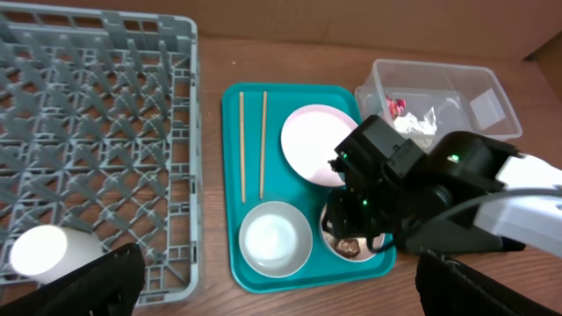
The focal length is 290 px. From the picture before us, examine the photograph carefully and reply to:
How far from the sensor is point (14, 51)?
0.53 meters

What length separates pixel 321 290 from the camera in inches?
19.17

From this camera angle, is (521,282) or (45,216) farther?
(521,282)

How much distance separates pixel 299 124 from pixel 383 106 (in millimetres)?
171

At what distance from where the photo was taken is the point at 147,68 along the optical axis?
573 mm

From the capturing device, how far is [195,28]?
0.53 metres

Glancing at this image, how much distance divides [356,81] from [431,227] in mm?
375

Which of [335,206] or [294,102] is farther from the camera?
[294,102]

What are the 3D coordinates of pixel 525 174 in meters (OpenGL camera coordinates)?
(0.207, -0.013, -0.239)

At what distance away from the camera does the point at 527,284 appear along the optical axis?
0.57 m

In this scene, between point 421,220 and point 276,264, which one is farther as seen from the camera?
point 276,264

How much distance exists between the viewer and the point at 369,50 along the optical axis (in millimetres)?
761

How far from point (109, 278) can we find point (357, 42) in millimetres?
785

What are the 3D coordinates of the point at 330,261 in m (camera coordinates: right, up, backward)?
(0.087, -0.182, -0.507)

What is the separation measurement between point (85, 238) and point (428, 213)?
16.60 inches

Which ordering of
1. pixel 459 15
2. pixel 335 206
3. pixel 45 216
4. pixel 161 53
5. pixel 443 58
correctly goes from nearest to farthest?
pixel 335 206 < pixel 45 216 < pixel 161 53 < pixel 459 15 < pixel 443 58

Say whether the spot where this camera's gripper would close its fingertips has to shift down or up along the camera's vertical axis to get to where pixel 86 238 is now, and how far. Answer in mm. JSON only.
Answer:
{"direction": "down", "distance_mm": 73}

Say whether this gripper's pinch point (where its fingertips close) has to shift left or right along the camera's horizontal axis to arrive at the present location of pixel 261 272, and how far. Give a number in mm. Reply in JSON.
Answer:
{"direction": "left", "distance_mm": 30}

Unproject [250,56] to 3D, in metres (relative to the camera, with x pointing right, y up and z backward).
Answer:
(-0.072, 0.238, -0.665)

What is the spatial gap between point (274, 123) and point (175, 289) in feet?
1.15

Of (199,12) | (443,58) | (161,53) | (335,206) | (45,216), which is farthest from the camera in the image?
(443,58)

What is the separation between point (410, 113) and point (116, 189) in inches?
24.93

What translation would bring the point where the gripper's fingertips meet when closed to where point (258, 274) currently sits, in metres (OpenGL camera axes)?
(-0.037, -0.158, -0.377)

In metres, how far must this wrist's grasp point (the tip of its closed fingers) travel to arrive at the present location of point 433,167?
0.23

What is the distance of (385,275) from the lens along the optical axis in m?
0.52

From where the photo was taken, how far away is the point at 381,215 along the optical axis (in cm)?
35.4

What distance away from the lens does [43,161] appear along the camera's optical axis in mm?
452
